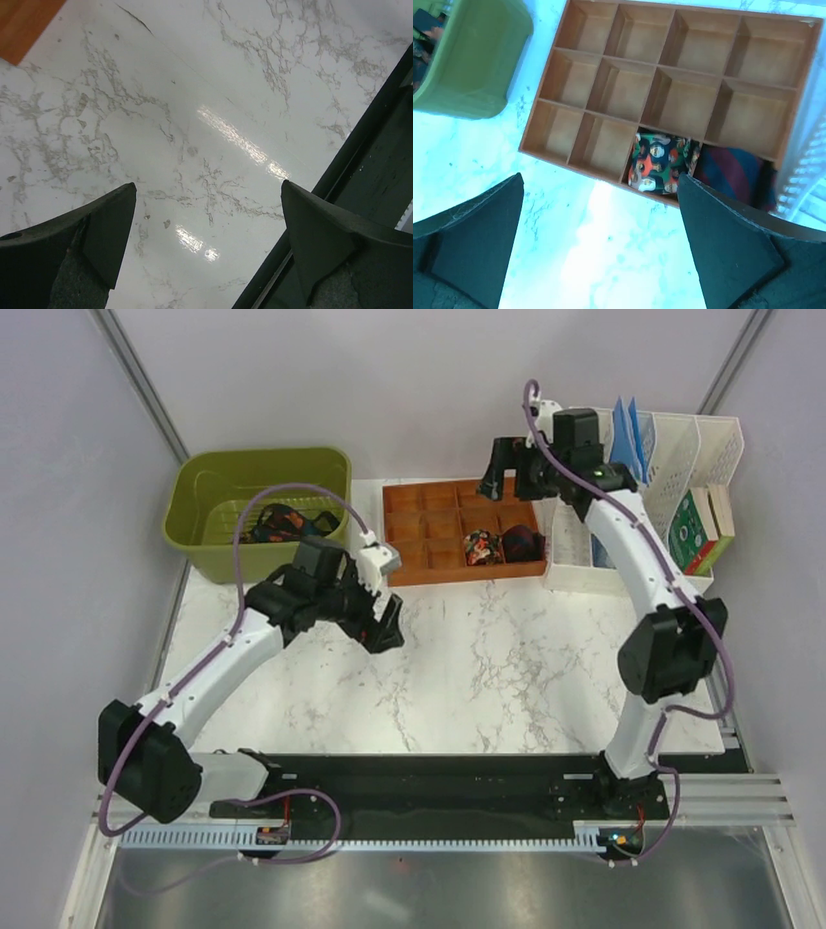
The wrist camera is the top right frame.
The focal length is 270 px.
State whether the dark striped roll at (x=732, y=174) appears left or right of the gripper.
right
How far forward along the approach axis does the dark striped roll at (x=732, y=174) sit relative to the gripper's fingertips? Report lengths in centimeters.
7.9 cm
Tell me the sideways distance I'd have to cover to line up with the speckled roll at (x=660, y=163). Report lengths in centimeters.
right by 6.9 cm
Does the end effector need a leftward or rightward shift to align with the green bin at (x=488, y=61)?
left
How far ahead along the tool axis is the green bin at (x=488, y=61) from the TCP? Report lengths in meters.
0.288 m
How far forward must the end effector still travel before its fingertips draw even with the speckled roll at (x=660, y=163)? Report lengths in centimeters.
10.6 cm
